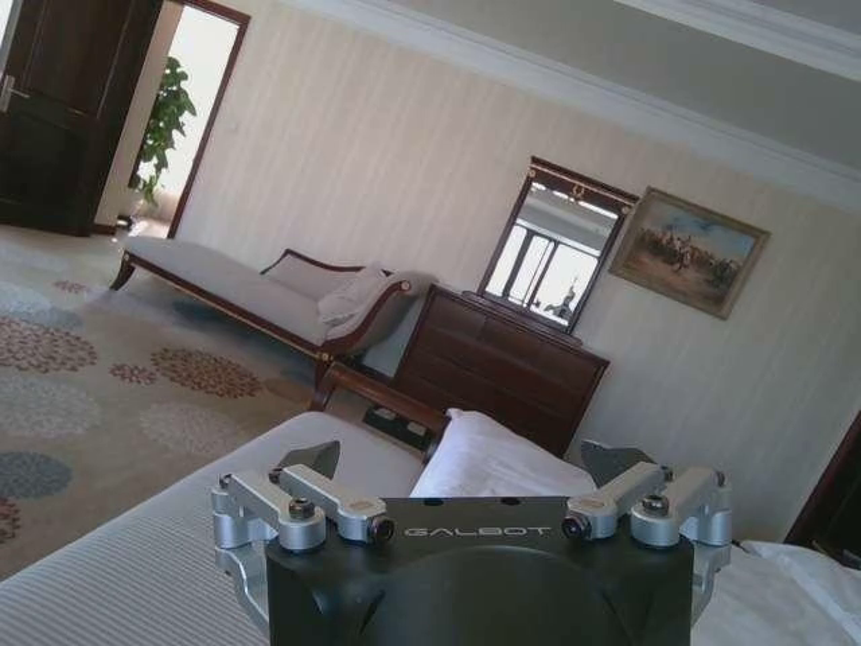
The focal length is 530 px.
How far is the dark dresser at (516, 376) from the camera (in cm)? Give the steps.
True span ≈ 113.2 cm
Opposite edges: (413, 333), (585, 406)
Span in the image = √((585 − 413)² + (406 − 333)²) = 187 px
Distance = focal length × true span / span in the image = 530 × 113.2 / 187 = 320.8 cm
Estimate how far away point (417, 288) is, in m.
3.123
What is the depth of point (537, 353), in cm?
319.9
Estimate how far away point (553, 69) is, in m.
3.478
